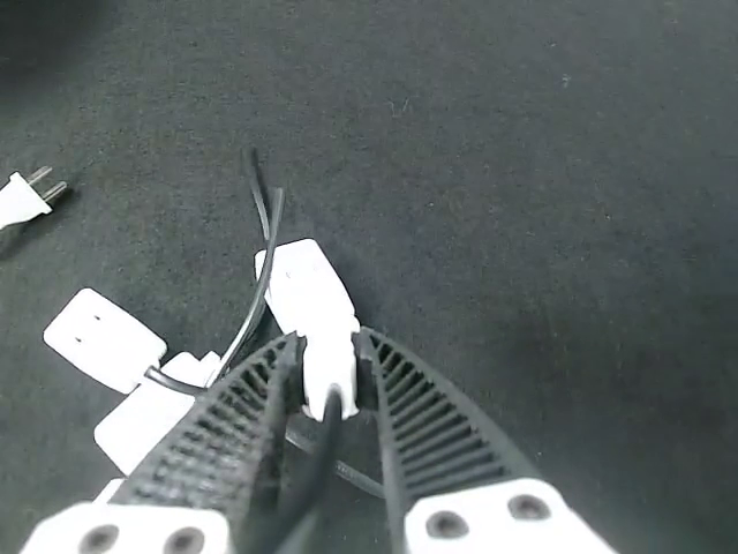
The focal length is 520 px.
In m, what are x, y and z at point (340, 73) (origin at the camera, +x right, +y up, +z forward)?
(-0.013, 0.115, 0.308)

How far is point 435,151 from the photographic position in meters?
0.278

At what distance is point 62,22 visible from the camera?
1.155 ft

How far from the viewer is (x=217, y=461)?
0.287 feet

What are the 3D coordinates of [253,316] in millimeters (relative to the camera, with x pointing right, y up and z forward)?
(-50, -22, 239)

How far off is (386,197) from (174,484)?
0.670 feet

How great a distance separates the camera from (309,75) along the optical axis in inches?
12.20

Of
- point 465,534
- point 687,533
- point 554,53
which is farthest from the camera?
point 554,53

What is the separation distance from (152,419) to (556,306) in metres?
0.179

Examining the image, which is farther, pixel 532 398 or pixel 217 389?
pixel 532 398

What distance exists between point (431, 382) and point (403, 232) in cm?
15.7

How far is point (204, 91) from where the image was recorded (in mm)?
312

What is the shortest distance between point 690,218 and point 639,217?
2.3cm

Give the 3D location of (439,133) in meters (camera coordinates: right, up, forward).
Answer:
(0.042, 0.073, 0.283)

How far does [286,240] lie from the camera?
0.266 m

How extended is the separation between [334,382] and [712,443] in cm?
17.2

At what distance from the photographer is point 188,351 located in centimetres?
24.4

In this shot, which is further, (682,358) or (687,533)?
(682,358)

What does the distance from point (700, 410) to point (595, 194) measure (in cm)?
10.7

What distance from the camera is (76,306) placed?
0.773 ft

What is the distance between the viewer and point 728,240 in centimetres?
24.1

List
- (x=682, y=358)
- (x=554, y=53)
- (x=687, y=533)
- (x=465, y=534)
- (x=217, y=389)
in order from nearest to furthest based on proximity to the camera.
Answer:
(x=465, y=534) < (x=217, y=389) < (x=687, y=533) < (x=682, y=358) < (x=554, y=53)

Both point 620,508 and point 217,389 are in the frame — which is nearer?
point 217,389
